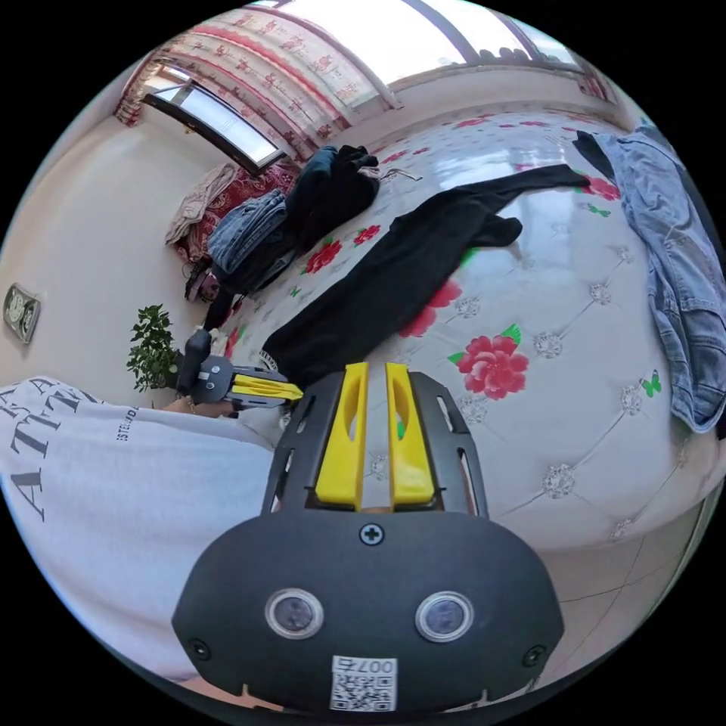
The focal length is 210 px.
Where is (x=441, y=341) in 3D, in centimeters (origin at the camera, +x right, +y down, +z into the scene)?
(11.4, -4.1, 29.8)

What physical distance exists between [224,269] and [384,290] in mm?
702

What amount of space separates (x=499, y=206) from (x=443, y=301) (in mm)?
296

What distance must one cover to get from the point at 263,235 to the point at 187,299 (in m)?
1.22

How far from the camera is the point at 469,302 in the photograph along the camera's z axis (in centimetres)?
29.3

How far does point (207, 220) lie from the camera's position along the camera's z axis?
1010mm

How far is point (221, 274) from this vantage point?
2.351 feet

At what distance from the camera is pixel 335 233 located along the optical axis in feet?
2.29

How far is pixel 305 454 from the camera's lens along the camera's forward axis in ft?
0.23

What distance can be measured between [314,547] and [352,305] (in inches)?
16.66

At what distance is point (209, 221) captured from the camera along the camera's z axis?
3.351 feet

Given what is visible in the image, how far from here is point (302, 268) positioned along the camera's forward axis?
72.2 centimetres

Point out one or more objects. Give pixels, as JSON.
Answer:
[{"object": "flowery bed", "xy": [575, 393]}]

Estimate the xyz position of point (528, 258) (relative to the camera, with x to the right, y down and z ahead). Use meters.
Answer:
(0.271, -0.182, 0.255)

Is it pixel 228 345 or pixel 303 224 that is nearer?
pixel 303 224

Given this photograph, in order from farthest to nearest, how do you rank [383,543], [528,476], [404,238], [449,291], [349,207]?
[349,207] → [404,238] → [449,291] → [528,476] → [383,543]

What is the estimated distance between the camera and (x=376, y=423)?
0.30 metres

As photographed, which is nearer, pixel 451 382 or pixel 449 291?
pixel 451 382
